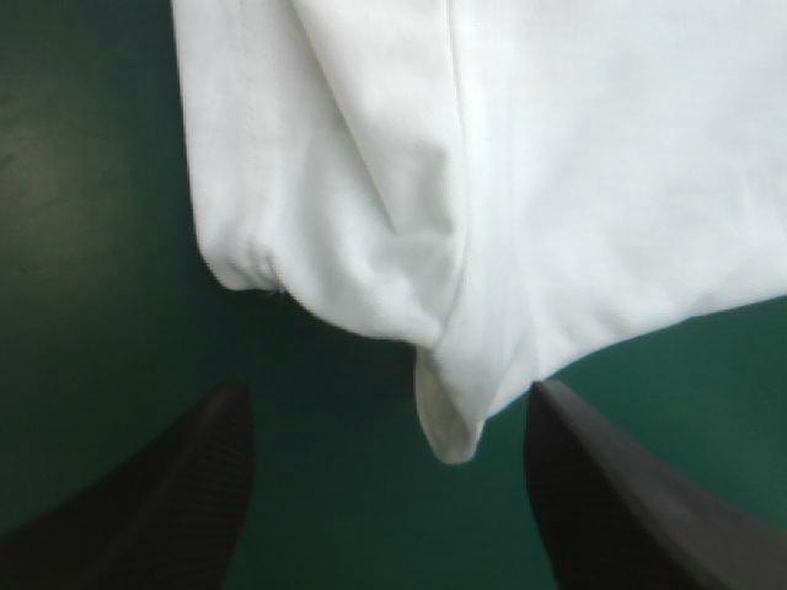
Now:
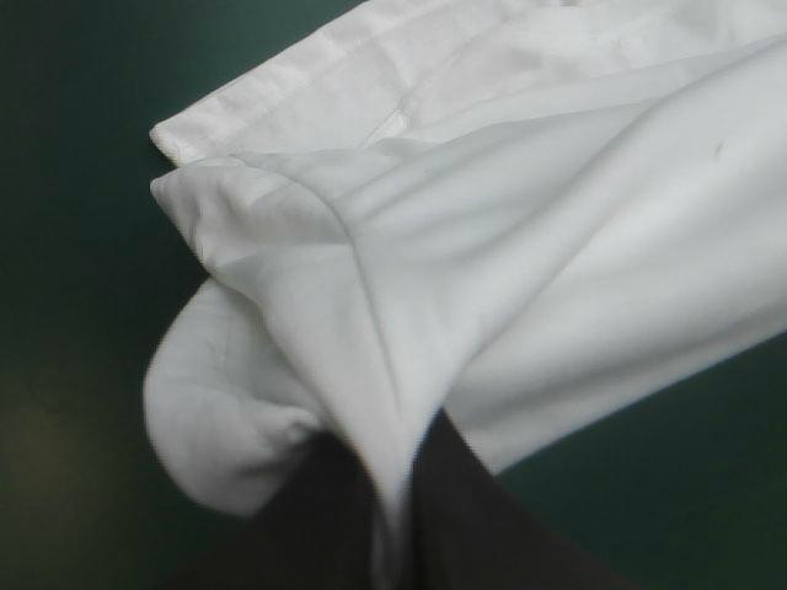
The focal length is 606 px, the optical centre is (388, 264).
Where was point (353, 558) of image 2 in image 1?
on the gripper
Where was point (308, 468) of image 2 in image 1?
on the gripper
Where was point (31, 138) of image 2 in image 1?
out of view
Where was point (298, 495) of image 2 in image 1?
on the gripper
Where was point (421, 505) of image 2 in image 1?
on the gripper
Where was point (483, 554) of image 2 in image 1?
on the gripper
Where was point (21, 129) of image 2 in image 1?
out of view
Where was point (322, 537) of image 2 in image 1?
on the gripper
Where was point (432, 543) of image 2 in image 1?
on the gripper
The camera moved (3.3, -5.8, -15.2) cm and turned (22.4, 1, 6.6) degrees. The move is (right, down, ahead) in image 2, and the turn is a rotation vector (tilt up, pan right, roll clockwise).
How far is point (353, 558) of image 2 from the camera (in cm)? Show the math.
Match in image 1: it moves with the camera, so can't triangulate
Estimated depth ≈ 6.5 cm
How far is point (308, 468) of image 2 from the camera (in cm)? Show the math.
Match in image 1: it moves with the camera, so can't triangulate
Estimated depth ≈ 8.4 cm
